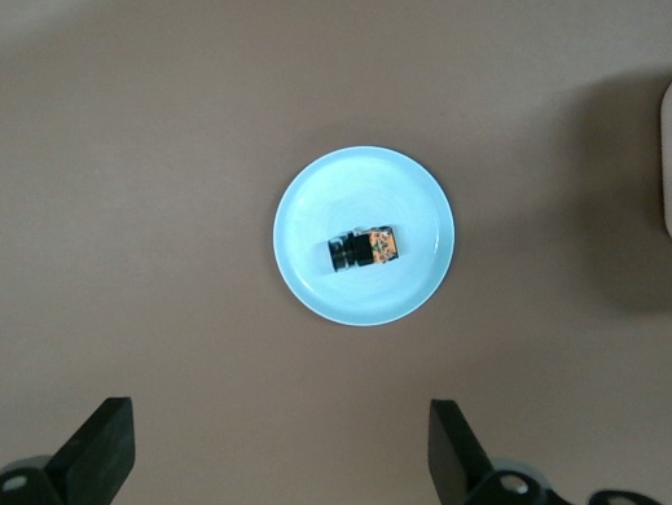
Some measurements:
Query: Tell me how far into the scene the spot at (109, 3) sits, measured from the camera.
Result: 49.7 cm.
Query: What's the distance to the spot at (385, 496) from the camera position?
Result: 57.7 cm.
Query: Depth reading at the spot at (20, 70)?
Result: 50.4 cm.
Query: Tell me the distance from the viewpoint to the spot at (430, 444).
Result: 14.9 cm.
